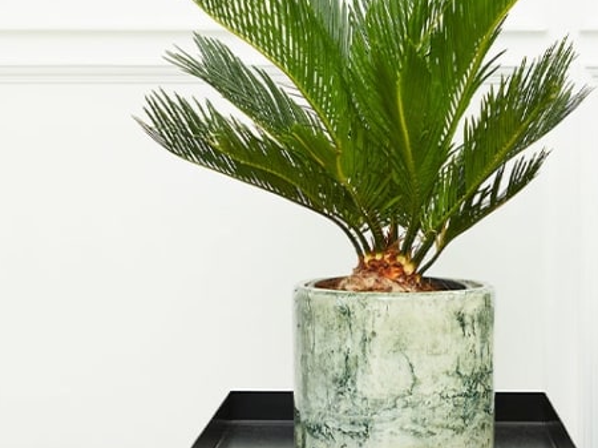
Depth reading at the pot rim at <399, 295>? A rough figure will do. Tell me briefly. In camera coordinates, the pot rim at <399, 295> has a depth of 1.5 m.
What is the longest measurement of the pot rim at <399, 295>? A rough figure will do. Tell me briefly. From one end to the other, the pot rim at <399, 295> is roughly 0.2 m.
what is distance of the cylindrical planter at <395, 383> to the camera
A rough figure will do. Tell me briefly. From the viewpoint of this photo, the cylindrical planter at <395, 383> is 1.5 m away.
